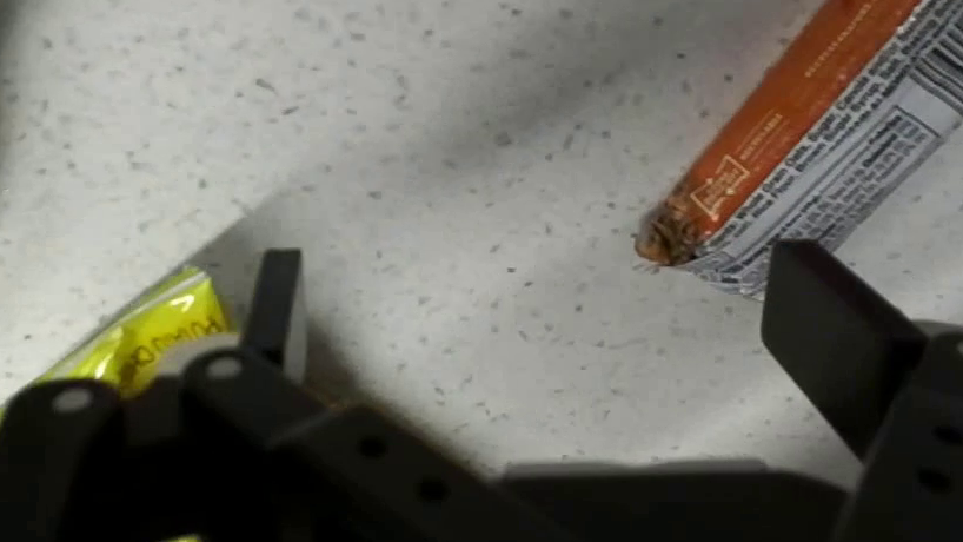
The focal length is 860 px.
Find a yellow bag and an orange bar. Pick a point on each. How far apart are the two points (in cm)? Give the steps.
Yellow bag: pixel (131, 344), depth ≈ 20.3 cm
Orange bar: pixel (855, 91), depth ≈ 19.4 cm
Difference across the image ≈ 17.6 cm
Depth difference = 20.3 − 19.4 = 0.9 cm
Total distance = √(difference across the image² + depth difference²) = √(17.6² + 0.9²) = 17.6 cm
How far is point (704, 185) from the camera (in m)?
0.214
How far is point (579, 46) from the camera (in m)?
0.206
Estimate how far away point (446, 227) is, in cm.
22.7
